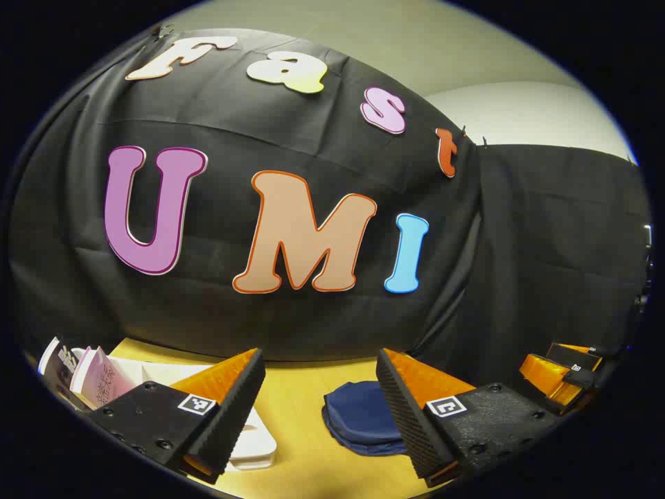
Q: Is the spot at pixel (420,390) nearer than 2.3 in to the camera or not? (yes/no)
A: No.
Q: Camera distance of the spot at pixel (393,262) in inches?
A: 26 in.
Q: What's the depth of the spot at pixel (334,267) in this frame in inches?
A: 22 in.
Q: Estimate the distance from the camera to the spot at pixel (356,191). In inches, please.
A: 22 in.
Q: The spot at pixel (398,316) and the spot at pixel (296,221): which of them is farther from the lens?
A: The spot at pixel (398,316).
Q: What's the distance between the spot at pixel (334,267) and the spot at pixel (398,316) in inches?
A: 13 in.
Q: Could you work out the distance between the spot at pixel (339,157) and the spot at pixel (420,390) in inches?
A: 23 in.
